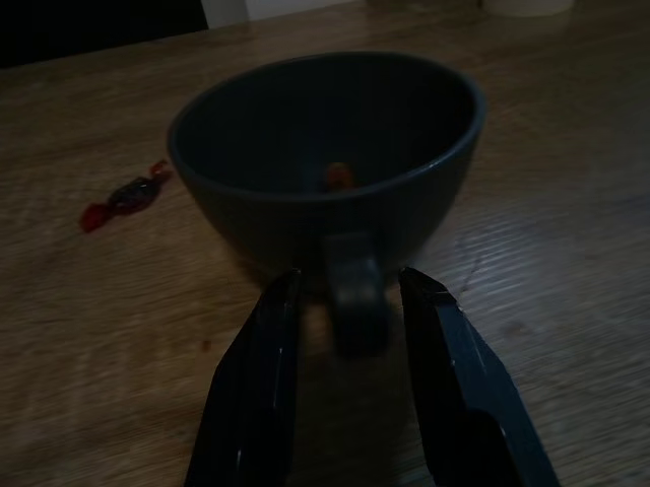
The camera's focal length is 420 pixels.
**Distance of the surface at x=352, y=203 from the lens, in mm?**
100 millimetres

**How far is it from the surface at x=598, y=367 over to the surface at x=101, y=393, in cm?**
15.9 centimetres

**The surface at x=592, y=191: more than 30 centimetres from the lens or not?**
No

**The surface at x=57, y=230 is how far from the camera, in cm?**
21.3 centimetres

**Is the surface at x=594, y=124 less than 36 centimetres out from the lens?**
Yes

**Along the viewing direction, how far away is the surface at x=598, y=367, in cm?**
12.5 centimetres

